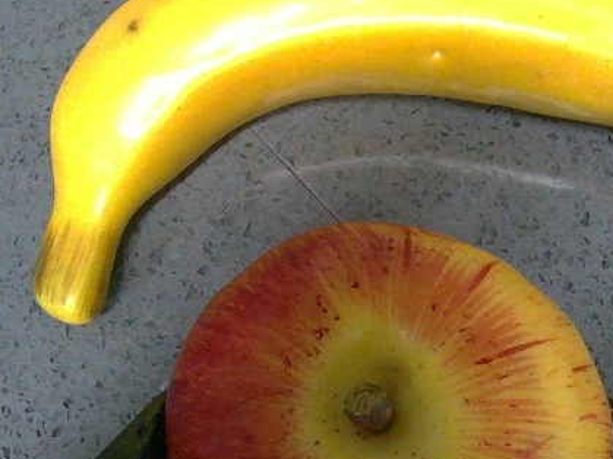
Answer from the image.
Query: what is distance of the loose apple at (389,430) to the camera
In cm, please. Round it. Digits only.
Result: 8
